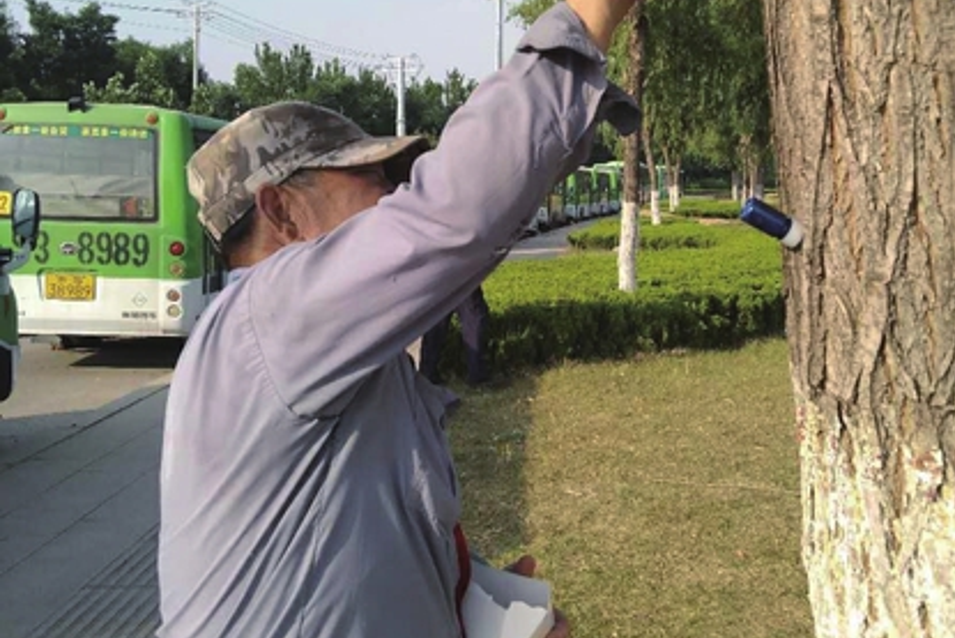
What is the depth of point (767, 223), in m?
1.72
